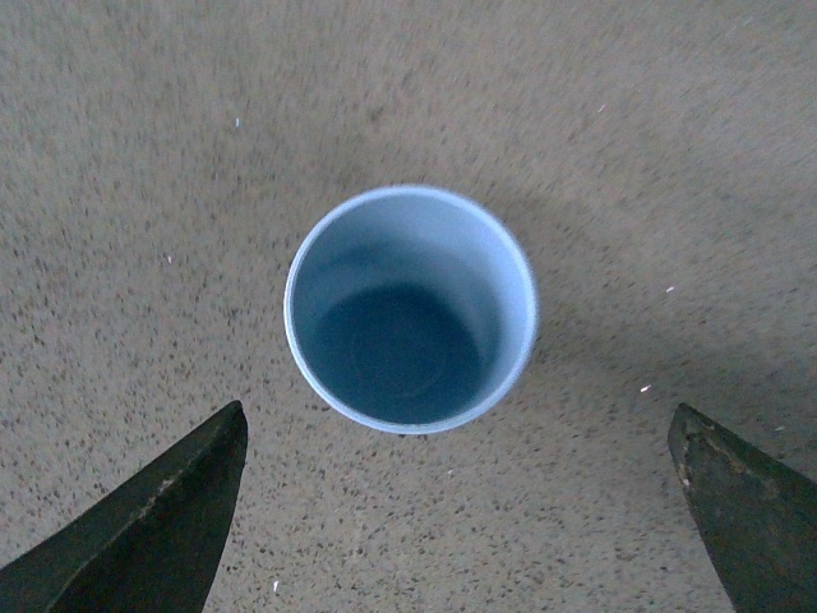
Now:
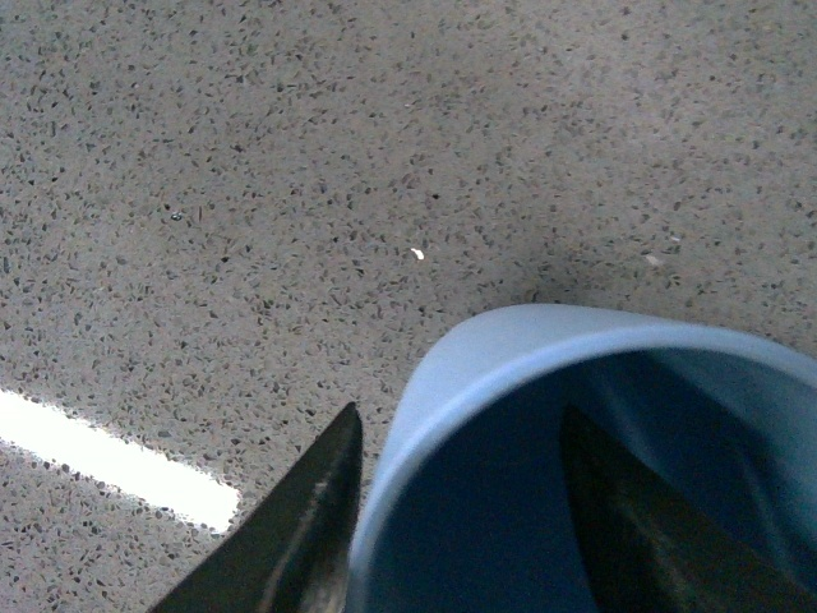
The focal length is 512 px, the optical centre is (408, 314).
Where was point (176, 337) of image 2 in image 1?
[173, 341]
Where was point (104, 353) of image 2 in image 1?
[120, 357]
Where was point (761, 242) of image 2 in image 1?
[541, 251]
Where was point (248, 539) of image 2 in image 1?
on the gripper
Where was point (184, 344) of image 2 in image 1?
[179, 345]
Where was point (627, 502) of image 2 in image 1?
on the gripper
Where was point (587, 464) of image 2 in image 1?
on the gripper
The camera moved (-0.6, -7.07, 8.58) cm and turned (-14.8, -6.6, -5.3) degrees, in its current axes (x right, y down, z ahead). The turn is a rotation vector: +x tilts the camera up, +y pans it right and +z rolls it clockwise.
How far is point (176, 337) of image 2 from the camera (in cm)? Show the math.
In image 1: (173, 341)
Lens distortion: small
Without the rotation = (173, 341) rotated by (14.8, 6.6, 5.3) degrees = (241, 190)
Disparity in y = 190 - 337 = -147 px
Pixels from centre = 190 - 314 = -124 px
Depth = (focal length * move down - pixels from centre * move ahead) / disparity = (512 * (-7.07) - (-124) * 8.58) / (-147) = (-3619.84 - (-1063.92)) / (-147) = -2555.92 / (-147) = 17.4 cm
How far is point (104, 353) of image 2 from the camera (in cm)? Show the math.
In image 1: (120, 357)
Lens distortion: small
Without the rotation = (120, 357) rotated by (14.8, 6.6, 5.3) degrees = (192, 202)
Disparity in y = 202 - 353 = -151 px
Pixels from centre = 202 - 314 = -112 px
Depth = (focal length * move down - pixels from centre * move ahead) / disparity = (512 * (-7.07) - (-112) * 8.58) / (-151) = (-3619.84 - (-960.96)) / (-151) = -2658.88 / (-151) = 17.6 cm
